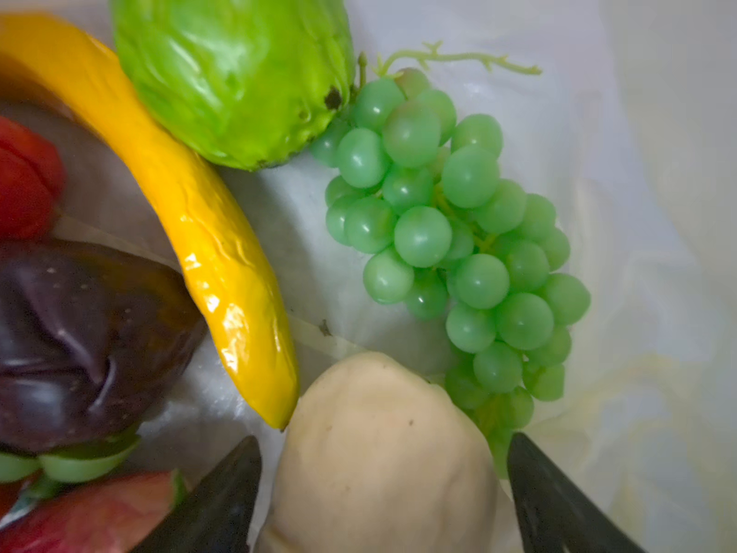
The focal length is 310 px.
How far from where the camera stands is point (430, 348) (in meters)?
0.143

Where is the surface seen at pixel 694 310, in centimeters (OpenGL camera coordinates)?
(19.3, -1.9, -17.2)

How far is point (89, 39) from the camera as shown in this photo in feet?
0.358

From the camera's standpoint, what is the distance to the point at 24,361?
0.078m

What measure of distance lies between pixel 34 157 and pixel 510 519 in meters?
0.180

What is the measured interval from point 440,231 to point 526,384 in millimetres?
74

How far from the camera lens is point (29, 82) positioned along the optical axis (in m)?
0.111

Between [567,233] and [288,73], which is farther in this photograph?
[567,233]

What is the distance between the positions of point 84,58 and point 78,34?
1.3 cm

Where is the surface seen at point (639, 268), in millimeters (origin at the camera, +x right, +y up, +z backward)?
(156, 4, -169)

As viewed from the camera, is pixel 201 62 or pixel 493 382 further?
pixel 493 382

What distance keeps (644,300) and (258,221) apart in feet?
0.688

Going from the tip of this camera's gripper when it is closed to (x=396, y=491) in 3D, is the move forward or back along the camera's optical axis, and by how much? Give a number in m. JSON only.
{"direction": "back", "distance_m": 0.018}

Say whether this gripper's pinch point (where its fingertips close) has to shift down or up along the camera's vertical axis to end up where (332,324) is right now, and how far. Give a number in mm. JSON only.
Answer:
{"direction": "up", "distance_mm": 31}

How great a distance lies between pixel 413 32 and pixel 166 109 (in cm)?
13.3

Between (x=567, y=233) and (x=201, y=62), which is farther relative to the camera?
(x=567, y=233)

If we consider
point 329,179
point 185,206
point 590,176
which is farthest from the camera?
point 590,176

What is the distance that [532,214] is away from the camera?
10.8 centimetres

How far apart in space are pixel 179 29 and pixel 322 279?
0.088 metres

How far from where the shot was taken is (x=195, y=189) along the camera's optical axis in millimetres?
104

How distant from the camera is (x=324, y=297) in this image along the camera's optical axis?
0.139m

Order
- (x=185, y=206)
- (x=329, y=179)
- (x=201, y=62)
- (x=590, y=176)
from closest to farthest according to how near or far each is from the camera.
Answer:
(x=201, y=62)
(x=185, y=206)
(x=329, y=179)
(x=590, y=176)

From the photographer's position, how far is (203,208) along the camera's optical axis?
0.103 metres

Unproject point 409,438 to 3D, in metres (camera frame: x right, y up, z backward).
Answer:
(0.011, -0.040, -0.082)

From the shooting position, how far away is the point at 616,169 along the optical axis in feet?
0.574

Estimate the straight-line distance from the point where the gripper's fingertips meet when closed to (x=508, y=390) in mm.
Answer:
53

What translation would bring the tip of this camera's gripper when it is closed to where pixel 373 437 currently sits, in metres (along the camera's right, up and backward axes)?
(-0.005, 0.011, 0.013)
